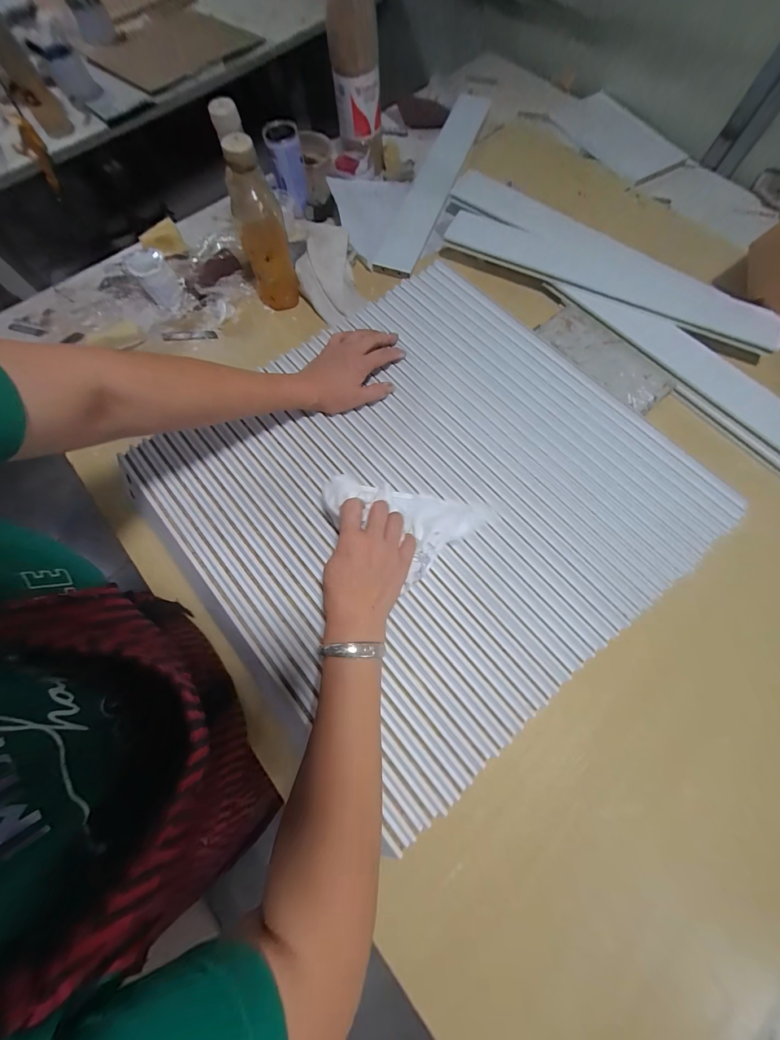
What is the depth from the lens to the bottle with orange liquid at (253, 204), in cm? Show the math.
Edges: (221, 97), (286, 310)
Real size parallel to the image plane ≈ 34.5 cm
Size in the image = sqrt((286 - 221)^2 + (310 - 97)^2) = 223 px
Focal length ≈ 330 px
Distance from the camera = focal length * real size / size in the image = 330 * 34.5 / 223 = 51.1 cm
